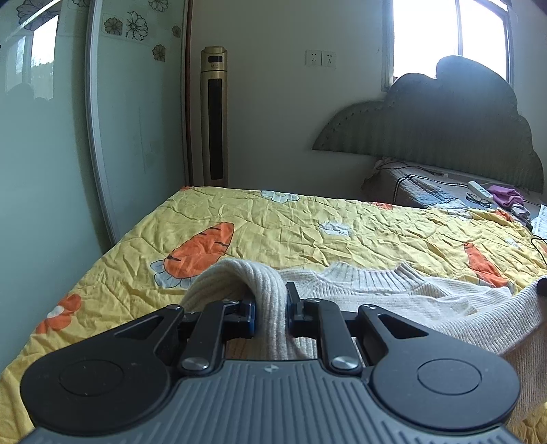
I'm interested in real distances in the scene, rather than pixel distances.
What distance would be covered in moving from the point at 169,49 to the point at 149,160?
0.615 metres

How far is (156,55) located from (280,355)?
130.0 centimetres

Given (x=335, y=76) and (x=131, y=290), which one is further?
(x=335, y=76)

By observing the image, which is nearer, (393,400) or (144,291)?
(393,400)

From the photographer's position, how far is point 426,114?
4.043 feet

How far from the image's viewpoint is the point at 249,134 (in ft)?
4.599

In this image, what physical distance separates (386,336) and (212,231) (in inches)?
18.80

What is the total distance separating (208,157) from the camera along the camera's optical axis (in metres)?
1.281

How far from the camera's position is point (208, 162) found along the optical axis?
129.4 centimetres

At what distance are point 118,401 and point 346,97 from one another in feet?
5.058

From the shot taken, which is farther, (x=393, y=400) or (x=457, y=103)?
(x=457, y=103)

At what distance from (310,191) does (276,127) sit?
1.422 ft

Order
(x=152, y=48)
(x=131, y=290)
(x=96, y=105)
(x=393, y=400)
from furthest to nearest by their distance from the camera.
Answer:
1. (x=152, y=48)
2. (x=96, y=105)
3. (x=131, y=290)
4. (x=393, y=400)

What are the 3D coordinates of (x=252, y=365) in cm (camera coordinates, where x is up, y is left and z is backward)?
(-3.7, 0.5, -6.0)

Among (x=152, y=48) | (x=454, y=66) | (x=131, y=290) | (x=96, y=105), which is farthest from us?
(x=454, y=66)

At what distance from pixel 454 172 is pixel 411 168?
18.41 inches

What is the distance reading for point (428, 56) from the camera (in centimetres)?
112.0

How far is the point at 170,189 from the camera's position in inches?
52.16

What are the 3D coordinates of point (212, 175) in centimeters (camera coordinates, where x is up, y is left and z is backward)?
(27.1, 31.2, -133.0)

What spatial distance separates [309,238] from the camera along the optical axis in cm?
51.2

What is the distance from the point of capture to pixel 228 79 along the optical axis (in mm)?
1268

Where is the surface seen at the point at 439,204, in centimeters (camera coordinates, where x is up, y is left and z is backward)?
(8.3, -64.2, -81.7)

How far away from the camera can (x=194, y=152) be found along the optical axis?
1488 millimetres
